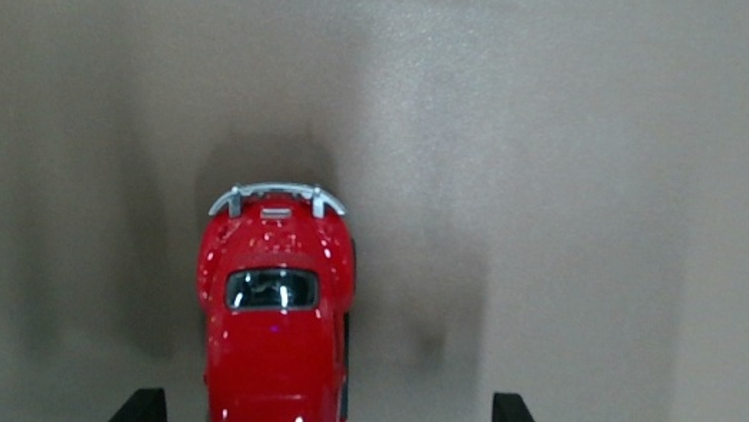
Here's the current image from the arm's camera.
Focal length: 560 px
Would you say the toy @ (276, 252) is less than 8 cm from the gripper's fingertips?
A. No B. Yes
B
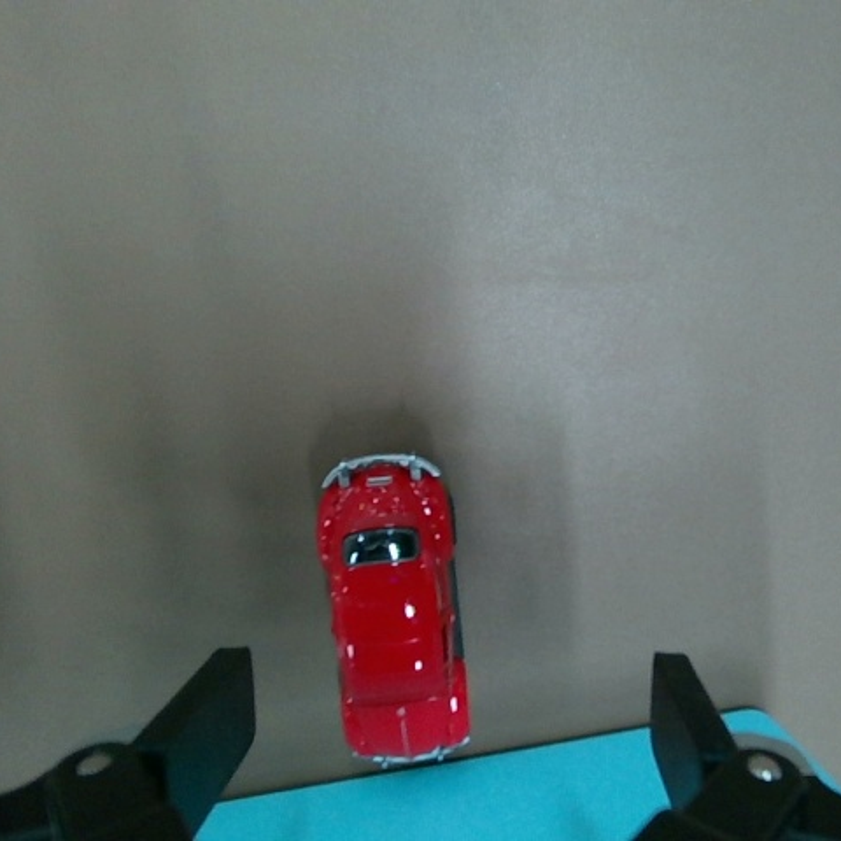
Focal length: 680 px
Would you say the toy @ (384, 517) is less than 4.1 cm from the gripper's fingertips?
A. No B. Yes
A
